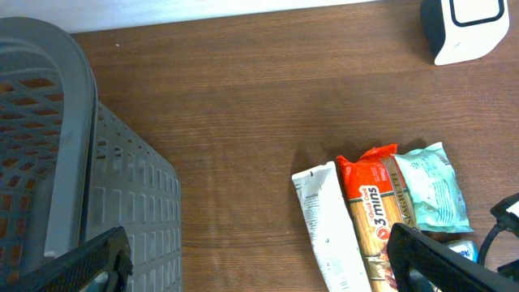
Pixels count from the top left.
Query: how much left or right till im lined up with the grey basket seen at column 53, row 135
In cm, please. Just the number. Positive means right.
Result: -26.6
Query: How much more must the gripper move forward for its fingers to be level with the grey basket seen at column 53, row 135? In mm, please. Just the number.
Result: 235
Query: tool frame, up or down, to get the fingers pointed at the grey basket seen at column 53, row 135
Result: down
